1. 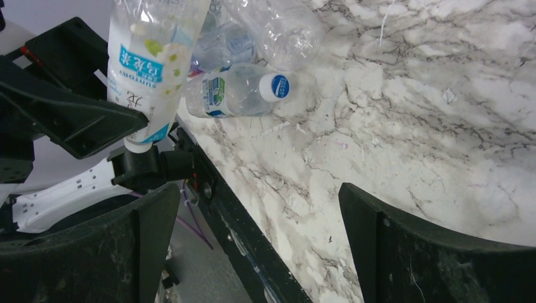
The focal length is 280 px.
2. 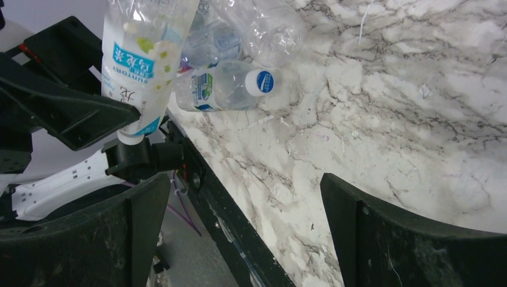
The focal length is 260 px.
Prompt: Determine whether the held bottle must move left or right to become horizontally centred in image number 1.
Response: Right

